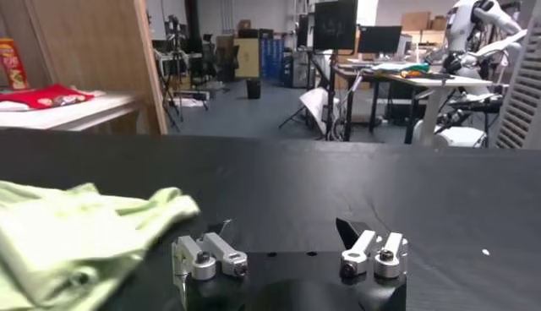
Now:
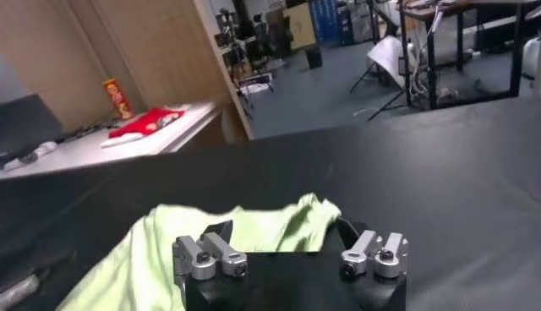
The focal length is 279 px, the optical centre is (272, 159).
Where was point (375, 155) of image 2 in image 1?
[265, 166]
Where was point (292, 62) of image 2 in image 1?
[232, 87]
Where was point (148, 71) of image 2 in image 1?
[63, 46]
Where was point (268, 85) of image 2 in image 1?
[203, 103]
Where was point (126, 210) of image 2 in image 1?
out of view
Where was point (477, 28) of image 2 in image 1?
[387, 101]
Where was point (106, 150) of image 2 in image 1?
out of view
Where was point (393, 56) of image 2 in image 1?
[321, 105]
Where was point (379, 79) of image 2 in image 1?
[306, 122]
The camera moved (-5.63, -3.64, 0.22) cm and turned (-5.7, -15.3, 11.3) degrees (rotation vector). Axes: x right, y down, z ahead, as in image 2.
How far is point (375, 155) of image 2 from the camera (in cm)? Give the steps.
Match in image 1: (265, 166)
Lens distortion: small
Without the rotation = (265, 166) rotated by (5.7, 15.3, -11.3) degrees = (339, 132)
Disparity in x = 339 - 375 = -36 px
Pixels from centre = 339 - 272 = 67 px
Depth = (focal length * move right - pixels from centre * move ahead) / disparity = (279 * (-5.63) - 67 * 0.22) / (-36) = (-1570.77 - 14.74) / (-36) = -1585.51 / (-36) = 44.0 cm
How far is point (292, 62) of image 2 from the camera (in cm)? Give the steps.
Match in image 1: (232, 87)
Lens distortion: small
Without the rotation = (232, 87) rotated by (5.7, 15.3, -11.3) degrees = (290, 60)
Disparity in x = 290 - 292 = -2 px, too small to triangulate
Estimated depth ~ 606.1 cm
